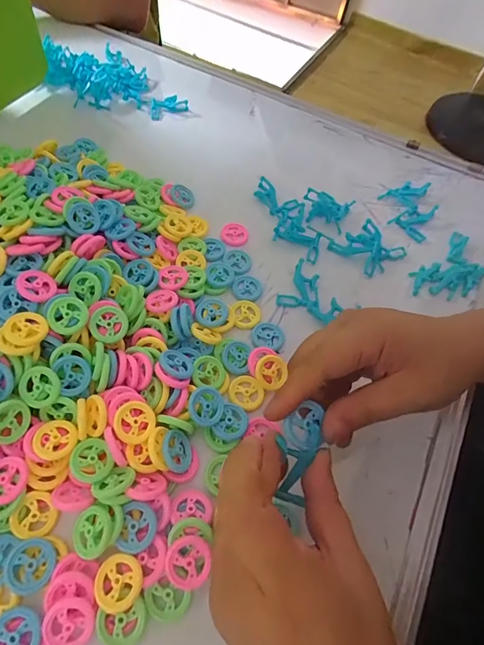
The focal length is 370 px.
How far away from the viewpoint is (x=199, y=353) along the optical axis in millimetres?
325

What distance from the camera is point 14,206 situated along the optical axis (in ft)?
1.03

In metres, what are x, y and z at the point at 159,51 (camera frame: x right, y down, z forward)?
(-0.139, -0.454, 0.598)

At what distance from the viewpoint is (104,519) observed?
9.49 inches

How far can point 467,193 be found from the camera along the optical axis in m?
0.50

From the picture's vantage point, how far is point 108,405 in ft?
0.90

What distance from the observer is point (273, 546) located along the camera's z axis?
0.518ft

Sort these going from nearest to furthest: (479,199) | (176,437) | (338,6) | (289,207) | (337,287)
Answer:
(176,437)
(337,287)
(289,207)
(479,199)
(338,6)

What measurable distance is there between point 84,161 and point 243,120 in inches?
10.00

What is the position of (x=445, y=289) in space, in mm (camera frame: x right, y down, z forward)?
(206, -34, 402)

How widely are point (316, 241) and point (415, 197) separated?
0.16 m

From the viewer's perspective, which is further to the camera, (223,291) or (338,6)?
(338,6)

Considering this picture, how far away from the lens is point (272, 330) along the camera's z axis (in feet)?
1.15

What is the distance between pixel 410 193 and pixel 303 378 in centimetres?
35.9

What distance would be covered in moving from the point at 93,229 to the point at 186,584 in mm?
286

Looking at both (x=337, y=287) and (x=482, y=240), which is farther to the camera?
(x=482, y=240)

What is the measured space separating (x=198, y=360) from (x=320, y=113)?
44.0 cm

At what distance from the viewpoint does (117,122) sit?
1.641 feet

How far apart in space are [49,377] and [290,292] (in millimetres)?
230

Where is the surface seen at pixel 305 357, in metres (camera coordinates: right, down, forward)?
(0.038, 0.021, 0.236)

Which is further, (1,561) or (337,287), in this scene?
(337,287)

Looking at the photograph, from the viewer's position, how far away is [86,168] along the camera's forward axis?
39.6 centimetres

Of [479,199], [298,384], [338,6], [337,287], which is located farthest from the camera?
[338,6]
